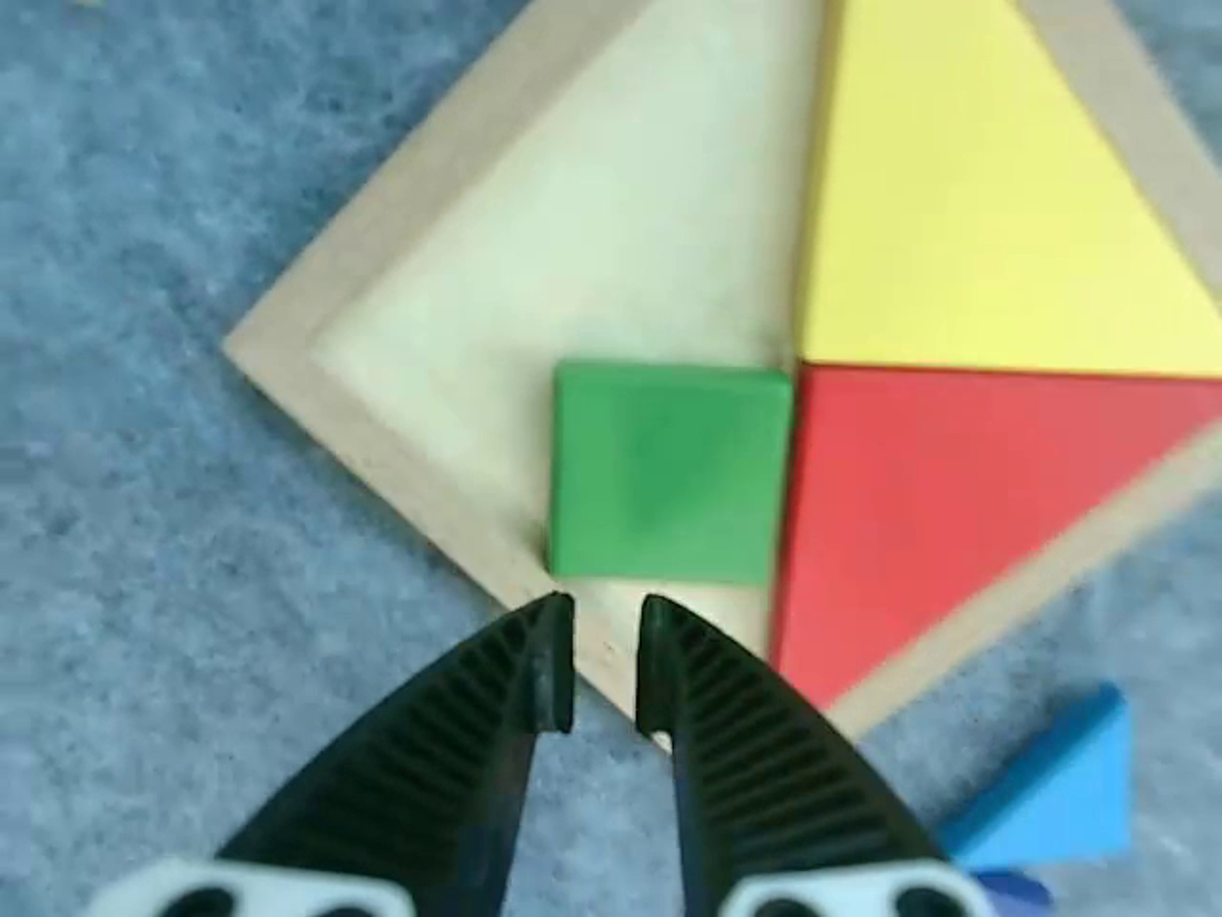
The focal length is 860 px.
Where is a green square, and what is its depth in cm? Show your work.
Position in the image: (671, 474)
Endpoints: (553, 466), (785, 483)
Size in the image = √((785 − 553)² + (483 − 466)²) = 233 px
True size ≈ 3.7 cm
Depth = focal length × true size / size in the image = 860 × 3.7 / 233 = 13.7 cm
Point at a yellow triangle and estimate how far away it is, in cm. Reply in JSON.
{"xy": [984, 213], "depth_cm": 12.3}
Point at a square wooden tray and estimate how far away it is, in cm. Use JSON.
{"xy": [390, 216], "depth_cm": 12.7}
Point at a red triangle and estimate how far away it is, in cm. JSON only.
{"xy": [955, 495], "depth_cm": 13.9}
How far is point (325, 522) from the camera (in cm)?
15.3
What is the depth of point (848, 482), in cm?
13.8
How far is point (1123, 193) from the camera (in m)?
0.122
